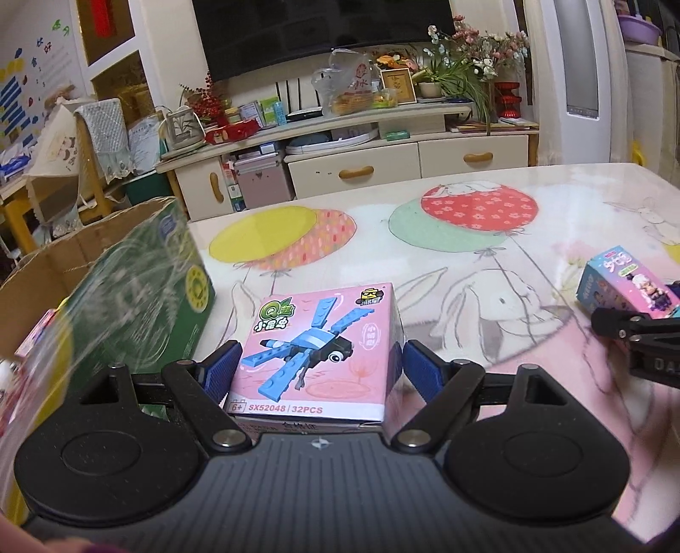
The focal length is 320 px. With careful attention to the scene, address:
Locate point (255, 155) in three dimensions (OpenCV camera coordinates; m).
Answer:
(-0.278, -0.458, 1.191)

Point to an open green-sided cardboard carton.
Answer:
(128, 298)

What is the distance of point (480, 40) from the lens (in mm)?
1042

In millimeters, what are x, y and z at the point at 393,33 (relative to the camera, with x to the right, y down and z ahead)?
(299, -1046, 1097)

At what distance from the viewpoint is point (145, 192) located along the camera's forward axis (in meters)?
1.298

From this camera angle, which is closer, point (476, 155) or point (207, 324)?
point (207, 324)

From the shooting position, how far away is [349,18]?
1064mm

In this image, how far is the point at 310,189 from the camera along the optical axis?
1250 millimetres

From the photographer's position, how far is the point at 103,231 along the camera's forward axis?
23.1 cm

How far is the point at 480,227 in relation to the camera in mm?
288

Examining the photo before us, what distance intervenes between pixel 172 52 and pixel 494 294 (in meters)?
1.647

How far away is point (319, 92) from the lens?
1.169 m

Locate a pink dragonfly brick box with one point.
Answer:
(317, 353)

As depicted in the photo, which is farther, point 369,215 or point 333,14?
point 333,14

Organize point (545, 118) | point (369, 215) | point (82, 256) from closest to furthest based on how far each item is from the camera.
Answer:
point (82, 256)
point (369, 215)
point (545, 118)

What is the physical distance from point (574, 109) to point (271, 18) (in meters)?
1.369

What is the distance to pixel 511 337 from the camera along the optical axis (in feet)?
0.576

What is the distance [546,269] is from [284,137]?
1132mm

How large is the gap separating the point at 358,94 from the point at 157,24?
107.6 centimetres
